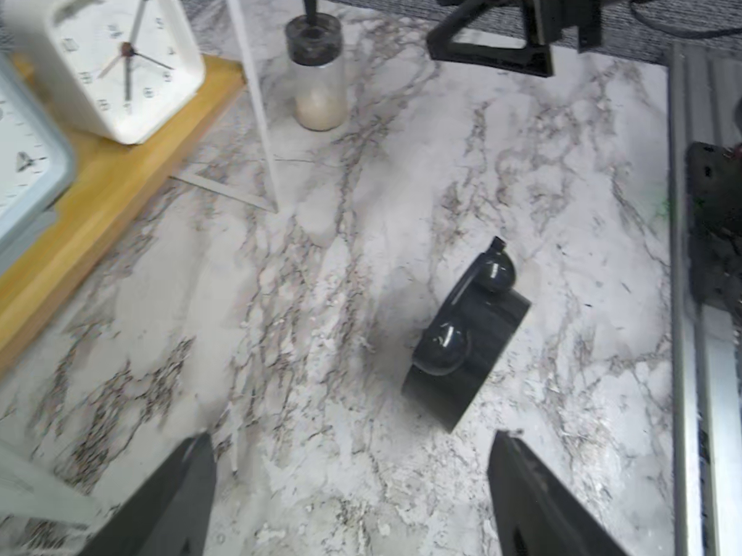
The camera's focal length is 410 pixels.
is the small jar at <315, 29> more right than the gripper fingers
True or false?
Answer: false
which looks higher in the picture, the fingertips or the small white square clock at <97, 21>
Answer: the small white square clock at <97, 21>
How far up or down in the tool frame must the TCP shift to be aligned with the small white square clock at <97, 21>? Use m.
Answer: up by 0.078 meters
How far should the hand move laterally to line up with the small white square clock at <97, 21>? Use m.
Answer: left by 0.134 meters
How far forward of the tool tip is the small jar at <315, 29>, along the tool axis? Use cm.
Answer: 41.2 centimeters
